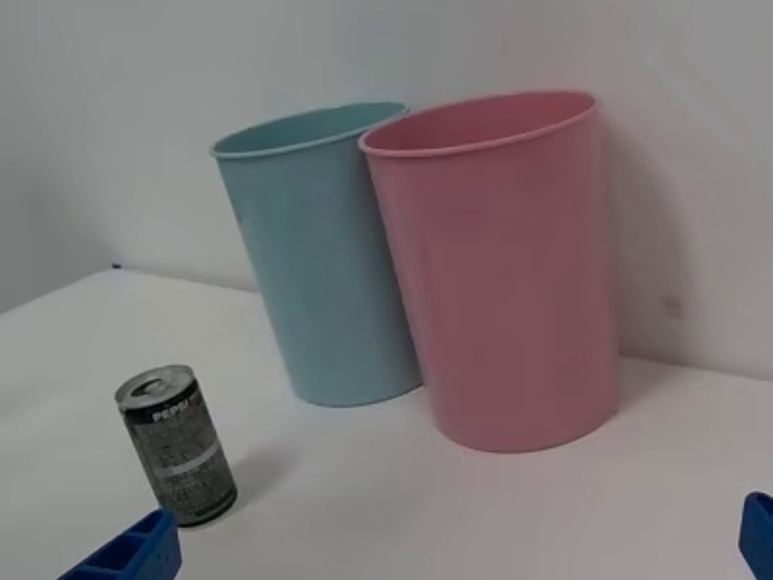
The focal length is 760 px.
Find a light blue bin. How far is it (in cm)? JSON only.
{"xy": [321, 254], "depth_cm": 57.9}
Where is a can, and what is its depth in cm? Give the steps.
Location: (176, 445)
Endpoints: (148, 370), (206, 523)
Size in pixels = √((206 - 148)² + (523 - 370)²) = 164 px
Real size ≈ 11.3 cm
Distance from the camera = focal length × real size / size in pixels = 760 × 11.3 / 164 = 52.4 cm
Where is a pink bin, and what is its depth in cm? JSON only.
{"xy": [507, 269], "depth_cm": 47.9}
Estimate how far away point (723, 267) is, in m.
0.55
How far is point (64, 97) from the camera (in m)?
1.01
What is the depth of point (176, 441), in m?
0.50
